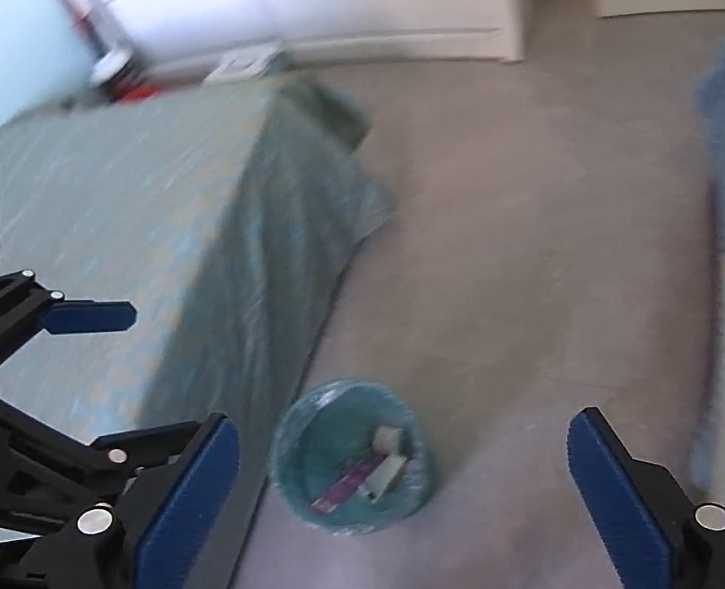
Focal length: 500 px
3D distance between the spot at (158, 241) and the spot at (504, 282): 28.2 in
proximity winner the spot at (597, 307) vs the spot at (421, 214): the spot at (597, 307)
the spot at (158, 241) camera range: 31.2 in
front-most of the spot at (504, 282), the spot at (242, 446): the spot at (242, 446)
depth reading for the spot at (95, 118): 44.5 in
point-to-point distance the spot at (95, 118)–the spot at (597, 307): 51.7 in
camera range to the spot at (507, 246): 43.7 in
